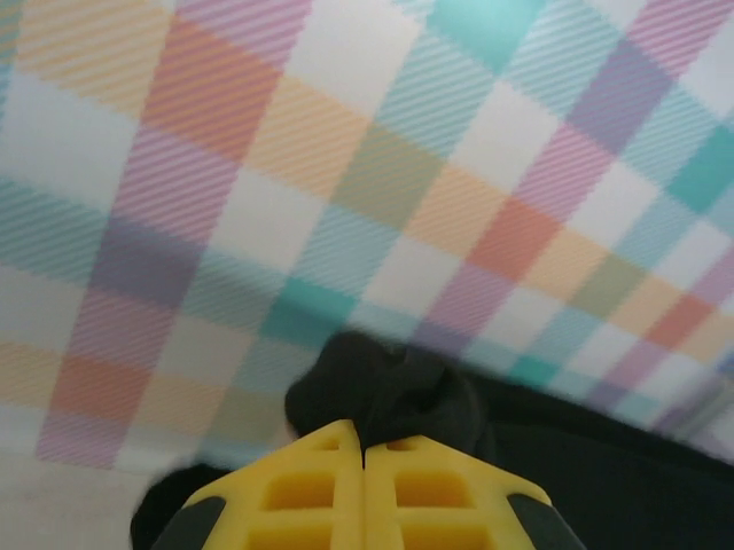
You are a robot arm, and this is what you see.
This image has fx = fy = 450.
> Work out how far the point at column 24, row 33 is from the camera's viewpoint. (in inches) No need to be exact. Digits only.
12
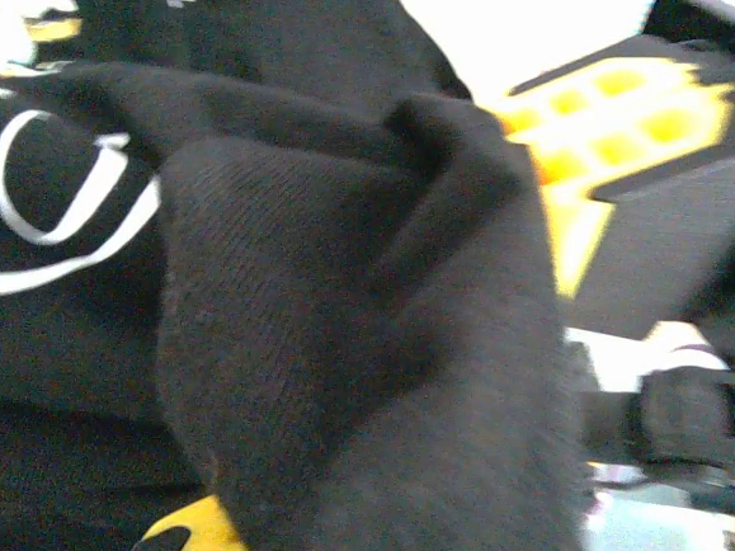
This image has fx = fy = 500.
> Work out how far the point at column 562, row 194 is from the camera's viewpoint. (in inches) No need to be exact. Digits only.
4
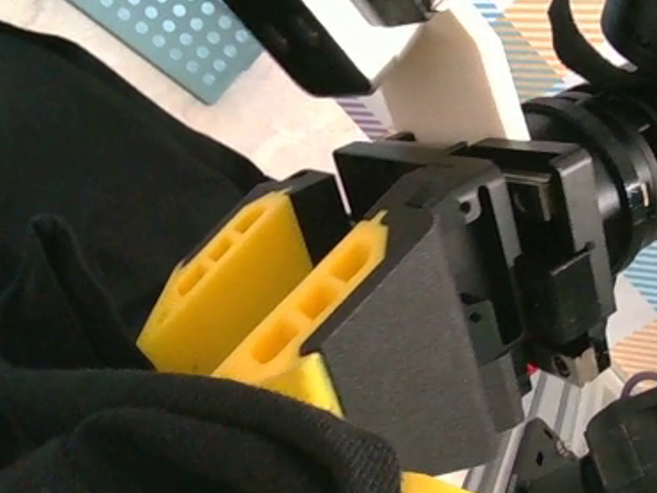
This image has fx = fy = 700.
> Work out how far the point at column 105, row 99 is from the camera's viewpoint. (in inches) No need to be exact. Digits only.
18
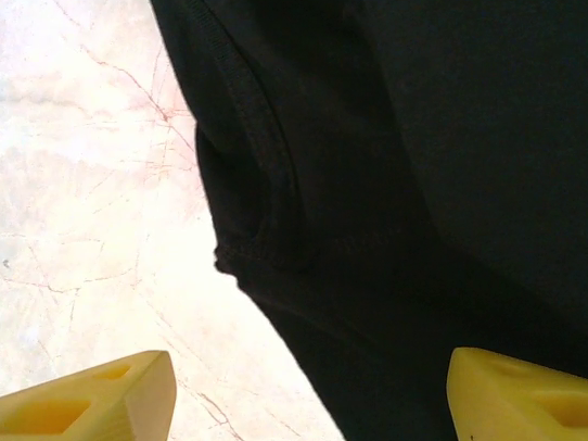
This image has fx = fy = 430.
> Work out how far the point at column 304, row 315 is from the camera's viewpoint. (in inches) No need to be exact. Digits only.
5
